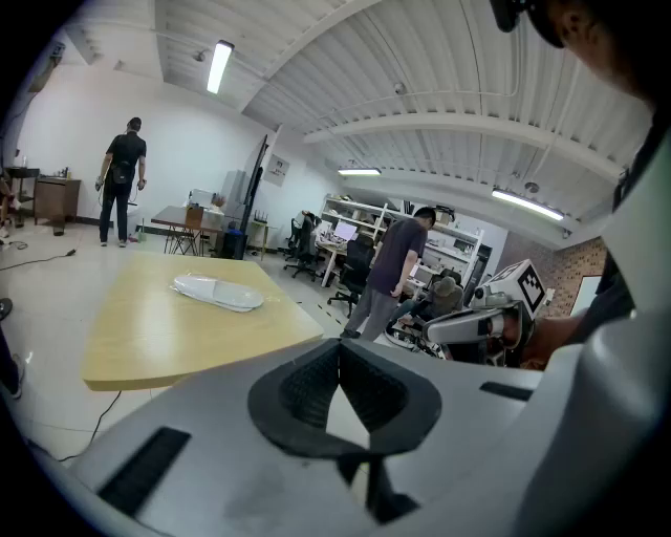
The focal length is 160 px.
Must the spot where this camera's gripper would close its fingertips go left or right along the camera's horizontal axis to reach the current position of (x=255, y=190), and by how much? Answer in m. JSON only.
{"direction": "left", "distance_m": 1.096}

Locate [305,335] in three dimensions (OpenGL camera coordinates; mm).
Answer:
(-100, -226, -466)

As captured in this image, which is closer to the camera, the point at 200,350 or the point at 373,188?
the point at 200,350

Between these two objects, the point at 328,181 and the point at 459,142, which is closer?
the point at 459,142

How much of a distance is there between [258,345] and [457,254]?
10.942 feet

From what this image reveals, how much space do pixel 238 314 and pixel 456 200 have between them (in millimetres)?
4152

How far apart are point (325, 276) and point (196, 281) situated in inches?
104.65

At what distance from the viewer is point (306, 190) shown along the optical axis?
399.7 cm

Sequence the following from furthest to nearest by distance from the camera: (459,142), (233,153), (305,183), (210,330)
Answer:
1. (305,183)
2. (233,153)
3. (459,142)
4. (210,330)

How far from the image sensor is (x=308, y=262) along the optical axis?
335.5 centimetres

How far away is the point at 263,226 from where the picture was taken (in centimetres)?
339.9

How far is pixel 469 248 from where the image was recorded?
2.474m

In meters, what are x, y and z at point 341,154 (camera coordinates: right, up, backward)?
(0.095, 2.828, -3.657)

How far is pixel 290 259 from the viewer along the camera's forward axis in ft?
13.121

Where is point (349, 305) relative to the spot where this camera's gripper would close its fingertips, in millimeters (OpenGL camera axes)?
(183, -621, -2344)

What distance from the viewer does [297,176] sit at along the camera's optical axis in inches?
143.26

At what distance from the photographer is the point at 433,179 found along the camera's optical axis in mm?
2951

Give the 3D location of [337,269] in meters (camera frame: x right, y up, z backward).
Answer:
(-0.012, -0.136, -3.695)

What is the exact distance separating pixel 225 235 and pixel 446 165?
4275 mm

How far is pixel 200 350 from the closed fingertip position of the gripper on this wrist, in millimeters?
369

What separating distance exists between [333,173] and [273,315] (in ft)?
16.129

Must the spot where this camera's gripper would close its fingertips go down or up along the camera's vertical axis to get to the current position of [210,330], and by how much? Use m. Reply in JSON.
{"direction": "down", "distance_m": 0.118}

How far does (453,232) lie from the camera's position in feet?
8.834

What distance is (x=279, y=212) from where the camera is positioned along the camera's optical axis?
12.031 ft

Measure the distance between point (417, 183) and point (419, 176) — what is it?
232 millimetres

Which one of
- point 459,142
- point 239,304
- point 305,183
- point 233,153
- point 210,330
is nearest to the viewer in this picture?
point 210,330

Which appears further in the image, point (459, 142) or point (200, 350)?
point (459, 142)
